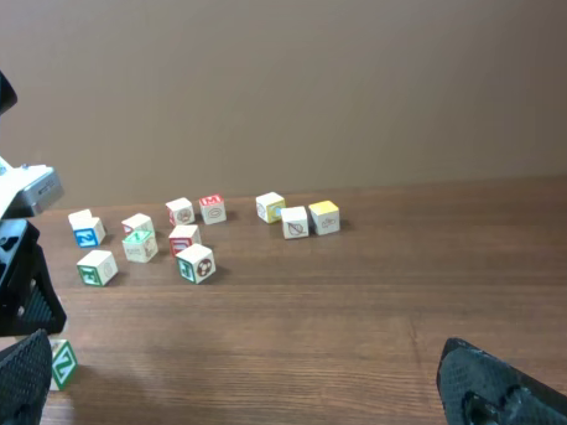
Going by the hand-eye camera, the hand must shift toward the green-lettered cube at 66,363 down.
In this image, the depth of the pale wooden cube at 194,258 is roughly 17.4 in.
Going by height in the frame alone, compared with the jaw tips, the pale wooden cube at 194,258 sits higher.
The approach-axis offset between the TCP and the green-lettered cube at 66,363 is 7.1 in.
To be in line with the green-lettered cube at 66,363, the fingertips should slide 6.0 in left.
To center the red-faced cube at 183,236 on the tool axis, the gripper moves 3.0 in left and 6.3 in down.
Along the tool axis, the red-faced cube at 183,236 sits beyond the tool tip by 14.1 in.
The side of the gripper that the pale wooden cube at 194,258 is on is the left.
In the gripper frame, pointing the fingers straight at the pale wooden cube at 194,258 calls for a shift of 2.3 in left and 6.3 in down.
